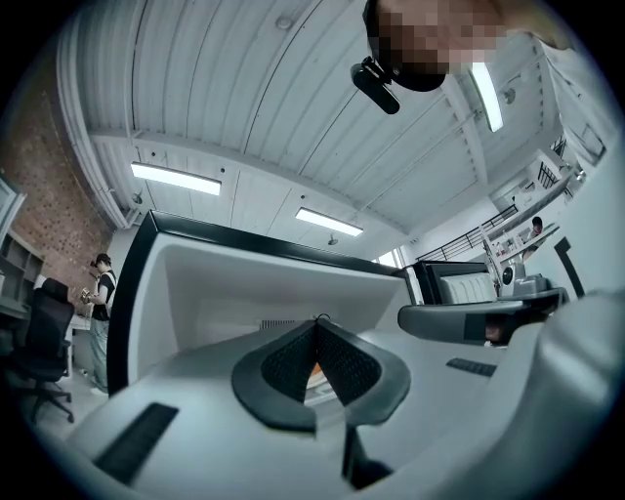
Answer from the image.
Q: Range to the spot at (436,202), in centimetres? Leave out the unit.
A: 234.7
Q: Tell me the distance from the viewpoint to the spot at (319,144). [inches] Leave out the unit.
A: 57.4
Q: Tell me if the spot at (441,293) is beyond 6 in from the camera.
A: yes
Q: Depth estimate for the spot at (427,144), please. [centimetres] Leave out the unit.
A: 138.1
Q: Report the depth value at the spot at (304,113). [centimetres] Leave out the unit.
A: 115.2
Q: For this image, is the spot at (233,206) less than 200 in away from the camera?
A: yes
